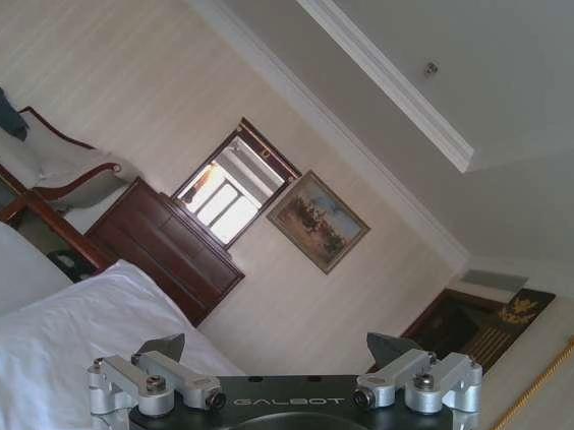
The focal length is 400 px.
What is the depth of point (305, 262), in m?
3.767
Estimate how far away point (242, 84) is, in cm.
362.1
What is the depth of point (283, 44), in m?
3.250
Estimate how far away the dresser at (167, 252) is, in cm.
314.7
